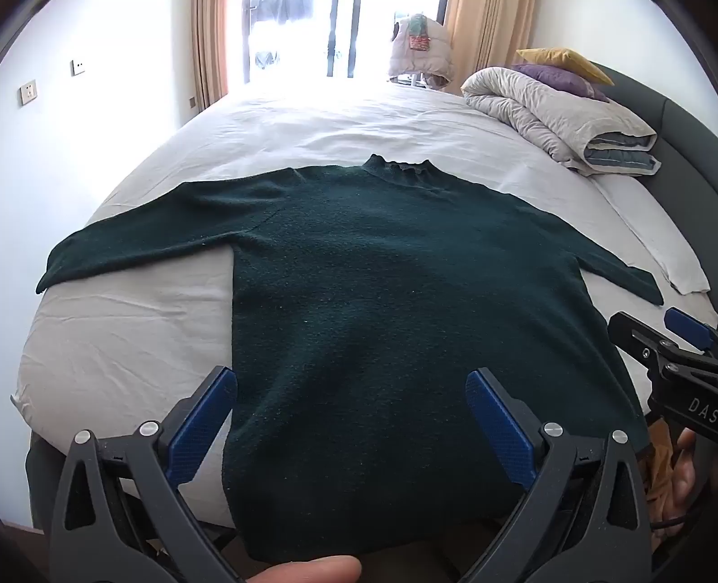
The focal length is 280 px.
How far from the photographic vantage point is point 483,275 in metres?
0.269

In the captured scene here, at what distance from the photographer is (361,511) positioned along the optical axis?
135 millimetres

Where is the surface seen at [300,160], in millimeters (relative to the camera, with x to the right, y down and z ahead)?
(-105, -237, 458)

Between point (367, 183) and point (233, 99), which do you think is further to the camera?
point (233, 99)

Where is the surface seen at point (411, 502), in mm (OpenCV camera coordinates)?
(34, 137, 140)

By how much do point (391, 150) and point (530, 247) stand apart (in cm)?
36.3

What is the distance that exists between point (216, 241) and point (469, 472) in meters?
0.323

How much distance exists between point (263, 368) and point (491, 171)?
56.8 cm

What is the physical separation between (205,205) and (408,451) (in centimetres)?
37.0

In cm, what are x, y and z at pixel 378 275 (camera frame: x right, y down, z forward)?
(1.8, -1.6, 26.2)

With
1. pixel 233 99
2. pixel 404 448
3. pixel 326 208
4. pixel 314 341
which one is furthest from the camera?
pixel 233 99

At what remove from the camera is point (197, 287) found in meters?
0.243

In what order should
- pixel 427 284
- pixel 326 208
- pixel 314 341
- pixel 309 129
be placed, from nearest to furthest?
pixel 314 341 < pixel 427 284 < pixel 326 208 < pixel 309 129

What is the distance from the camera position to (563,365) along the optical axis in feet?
0.666

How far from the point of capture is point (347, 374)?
196 millimetres

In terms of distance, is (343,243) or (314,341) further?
(343,243)

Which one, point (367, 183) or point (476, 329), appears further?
point (367, 183)

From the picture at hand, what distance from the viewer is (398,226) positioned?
32.0 cm

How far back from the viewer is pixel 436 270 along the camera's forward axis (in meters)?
0.270

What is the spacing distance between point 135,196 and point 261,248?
1.206ft

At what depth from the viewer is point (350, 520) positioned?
131mm

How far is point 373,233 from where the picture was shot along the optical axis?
0.307 m

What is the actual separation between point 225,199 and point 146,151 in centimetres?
177.7
